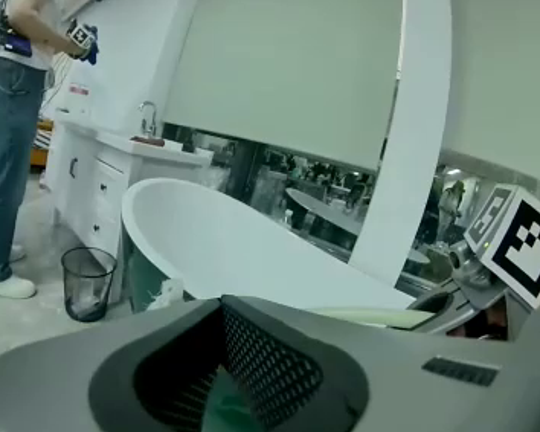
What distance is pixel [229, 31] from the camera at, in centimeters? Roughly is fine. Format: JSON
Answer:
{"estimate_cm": 122}
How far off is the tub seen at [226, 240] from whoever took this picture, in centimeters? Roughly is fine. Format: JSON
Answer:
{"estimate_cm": 97}
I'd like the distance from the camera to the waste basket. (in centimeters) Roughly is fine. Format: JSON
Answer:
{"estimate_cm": 74}
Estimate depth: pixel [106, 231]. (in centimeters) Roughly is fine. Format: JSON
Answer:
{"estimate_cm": 88}
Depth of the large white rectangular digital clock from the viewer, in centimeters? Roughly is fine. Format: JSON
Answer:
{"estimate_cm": null}
